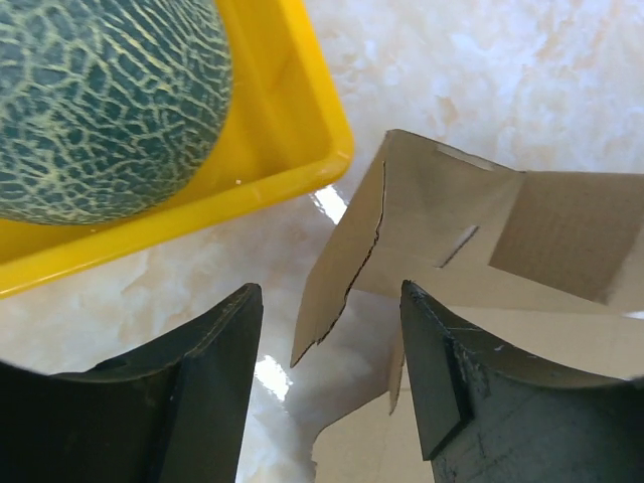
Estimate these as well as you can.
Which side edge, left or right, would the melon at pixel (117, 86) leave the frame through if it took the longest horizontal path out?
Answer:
right
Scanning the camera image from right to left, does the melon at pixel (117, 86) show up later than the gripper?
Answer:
yes
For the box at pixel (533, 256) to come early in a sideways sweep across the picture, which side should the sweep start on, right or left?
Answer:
right
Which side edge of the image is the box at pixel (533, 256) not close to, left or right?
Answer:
left
